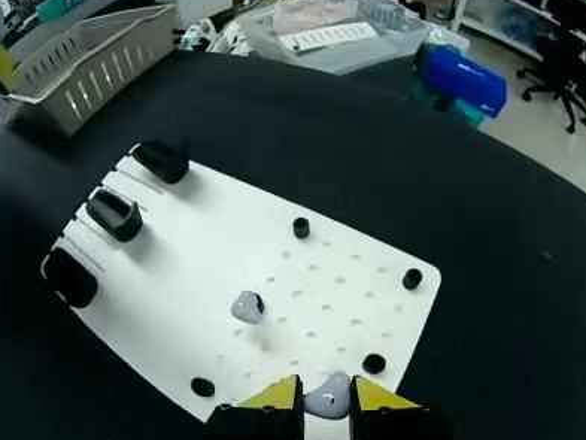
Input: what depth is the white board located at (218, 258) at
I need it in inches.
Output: 8.3 inches from the camera.
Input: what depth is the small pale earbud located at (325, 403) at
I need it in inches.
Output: 4.1 inches from the camera.
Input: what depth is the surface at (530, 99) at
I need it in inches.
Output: 62.4 inches from the camera.
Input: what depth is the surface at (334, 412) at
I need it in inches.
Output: 4.0 inches from the camera.
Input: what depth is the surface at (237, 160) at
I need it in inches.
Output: 10.6 inches from the camera.
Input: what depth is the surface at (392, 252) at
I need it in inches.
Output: 8.0 inches from the camera.
